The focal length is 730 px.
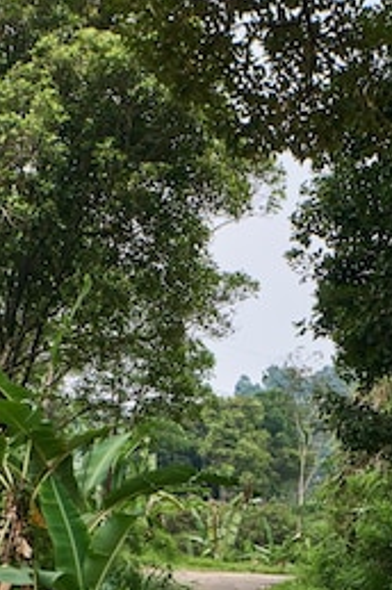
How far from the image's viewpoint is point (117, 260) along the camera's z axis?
12458 mm

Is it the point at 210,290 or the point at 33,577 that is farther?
the point at 210,290

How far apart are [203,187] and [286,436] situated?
32.9 meters

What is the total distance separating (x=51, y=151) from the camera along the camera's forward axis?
434 inches

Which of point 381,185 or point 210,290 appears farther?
point 210,290

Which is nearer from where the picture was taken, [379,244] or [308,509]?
[379,244]

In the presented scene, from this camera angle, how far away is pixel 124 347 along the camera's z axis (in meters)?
13.6

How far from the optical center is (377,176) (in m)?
8.49

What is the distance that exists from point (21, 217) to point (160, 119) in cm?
260

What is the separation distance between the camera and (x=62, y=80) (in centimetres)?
1158

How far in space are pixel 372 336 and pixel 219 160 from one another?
530 centimetres

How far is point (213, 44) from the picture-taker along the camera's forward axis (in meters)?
7.77

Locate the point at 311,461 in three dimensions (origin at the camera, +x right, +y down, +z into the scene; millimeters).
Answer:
(6614, 9542, 40510)

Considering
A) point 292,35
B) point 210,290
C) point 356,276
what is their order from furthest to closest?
1. point 210,290
2. point 356,276
3. point 292,35

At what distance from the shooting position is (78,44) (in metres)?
11.4

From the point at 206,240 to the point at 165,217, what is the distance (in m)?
0.84

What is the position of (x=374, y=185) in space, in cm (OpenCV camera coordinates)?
(206, -121, 855)

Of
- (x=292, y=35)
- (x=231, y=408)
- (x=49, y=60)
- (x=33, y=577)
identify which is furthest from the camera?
(x=231, y=408)

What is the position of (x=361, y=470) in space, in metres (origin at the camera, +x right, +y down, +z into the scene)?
(3.52, 3.71, 14.84)

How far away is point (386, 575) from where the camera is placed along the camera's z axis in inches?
431

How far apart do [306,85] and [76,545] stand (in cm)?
510

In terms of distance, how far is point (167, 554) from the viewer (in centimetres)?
794

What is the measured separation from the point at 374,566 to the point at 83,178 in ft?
25.1
